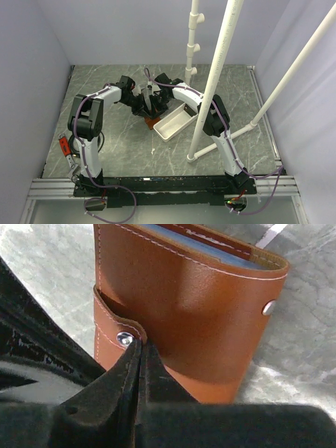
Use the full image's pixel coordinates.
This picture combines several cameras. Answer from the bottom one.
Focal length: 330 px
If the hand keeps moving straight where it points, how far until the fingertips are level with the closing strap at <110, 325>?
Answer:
Projected onto the approach axis, the distance from the fingertips to the closing strap at <110, 325> comes to 10 mm.
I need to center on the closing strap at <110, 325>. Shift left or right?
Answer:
To bring the tool in line with the closing strap at <110, 325>, nudge it left.
